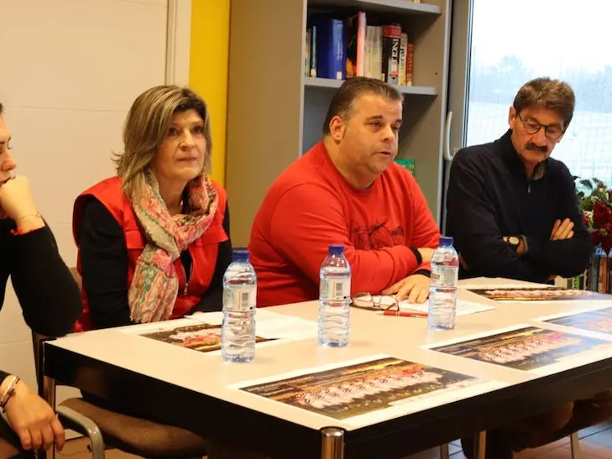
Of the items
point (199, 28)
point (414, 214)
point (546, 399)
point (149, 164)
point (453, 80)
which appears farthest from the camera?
point (453, 80)

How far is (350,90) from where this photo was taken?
2.78 meters

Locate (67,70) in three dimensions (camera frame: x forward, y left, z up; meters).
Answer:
(3.45, 0.90, 0.60)

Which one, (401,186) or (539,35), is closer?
(401,186)

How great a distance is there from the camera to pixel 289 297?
270cm

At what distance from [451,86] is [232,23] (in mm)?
1256

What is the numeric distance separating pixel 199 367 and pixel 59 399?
79.6 inches

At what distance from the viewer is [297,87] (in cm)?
376

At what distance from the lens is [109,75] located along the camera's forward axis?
11.7 ft

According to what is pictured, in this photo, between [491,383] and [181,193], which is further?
[181,193]

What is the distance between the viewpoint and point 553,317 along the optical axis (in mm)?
2369

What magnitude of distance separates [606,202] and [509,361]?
6.97ft

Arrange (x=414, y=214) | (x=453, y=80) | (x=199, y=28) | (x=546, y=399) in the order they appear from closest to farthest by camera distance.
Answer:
(x=546, y=399) → (x=414, y=214) → (x=199, y=28) → (x=453, y=80)

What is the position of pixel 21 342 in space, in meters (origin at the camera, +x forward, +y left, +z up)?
(3.45, 1.08, -0.43)

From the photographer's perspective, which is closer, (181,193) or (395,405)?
(395,405)

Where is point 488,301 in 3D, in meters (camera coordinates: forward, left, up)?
(2.55, -0.51, -0.20)

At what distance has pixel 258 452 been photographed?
4.80 ft

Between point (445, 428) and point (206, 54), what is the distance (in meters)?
2.69

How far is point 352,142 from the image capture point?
272cm

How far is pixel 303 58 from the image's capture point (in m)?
3.74

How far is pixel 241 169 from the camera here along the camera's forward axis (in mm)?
3997

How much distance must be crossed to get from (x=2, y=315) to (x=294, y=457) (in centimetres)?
229

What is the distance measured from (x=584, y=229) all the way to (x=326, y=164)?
1.09 meters
